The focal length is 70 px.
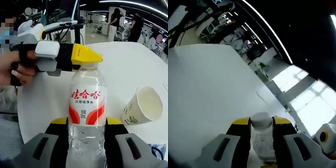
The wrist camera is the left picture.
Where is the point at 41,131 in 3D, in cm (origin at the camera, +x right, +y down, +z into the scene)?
(-9.6, 10.6, 12.2)

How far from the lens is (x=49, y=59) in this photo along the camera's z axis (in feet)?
0.345

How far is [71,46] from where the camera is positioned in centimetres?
10.4

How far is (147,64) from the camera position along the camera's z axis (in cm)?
30.8

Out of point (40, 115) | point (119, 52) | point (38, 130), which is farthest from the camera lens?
point (119, 52)

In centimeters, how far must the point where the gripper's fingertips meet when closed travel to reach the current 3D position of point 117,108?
7.6

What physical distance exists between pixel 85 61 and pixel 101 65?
173 mm

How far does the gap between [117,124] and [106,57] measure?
289mm

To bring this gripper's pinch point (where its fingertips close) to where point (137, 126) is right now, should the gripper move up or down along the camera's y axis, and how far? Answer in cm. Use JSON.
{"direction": "down", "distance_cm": 4.6}

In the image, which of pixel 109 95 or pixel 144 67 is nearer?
pixel 109 95

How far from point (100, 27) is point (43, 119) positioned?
4.504 meters

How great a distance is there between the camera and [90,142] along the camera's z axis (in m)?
0.066

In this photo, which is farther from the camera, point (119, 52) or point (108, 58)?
point (119, 52)

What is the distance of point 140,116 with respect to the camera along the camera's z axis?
78mm

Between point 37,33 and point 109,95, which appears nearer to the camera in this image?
point 37,33

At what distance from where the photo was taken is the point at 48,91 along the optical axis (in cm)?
19.1

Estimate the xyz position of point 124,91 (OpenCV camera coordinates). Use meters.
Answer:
(0.116, 0.022, 0.191)

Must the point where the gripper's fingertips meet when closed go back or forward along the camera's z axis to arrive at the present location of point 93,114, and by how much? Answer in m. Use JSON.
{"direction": "back", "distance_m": 0.052}

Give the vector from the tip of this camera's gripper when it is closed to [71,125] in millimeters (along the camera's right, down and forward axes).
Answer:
(-30, -10, -50)

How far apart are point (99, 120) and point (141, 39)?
3.770 m

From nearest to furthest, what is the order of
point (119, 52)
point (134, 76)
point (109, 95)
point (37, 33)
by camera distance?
point (37, 33), point (109, 95), point (134, 76), point (119, 52)

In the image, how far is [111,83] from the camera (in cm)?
21.0

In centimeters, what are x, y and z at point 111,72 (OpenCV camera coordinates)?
(9.5, -3.8, 23.9)

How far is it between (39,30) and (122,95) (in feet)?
0.838

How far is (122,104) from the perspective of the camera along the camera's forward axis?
0.545 ft

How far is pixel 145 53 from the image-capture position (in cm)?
41.5

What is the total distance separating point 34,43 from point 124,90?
0.243 meters
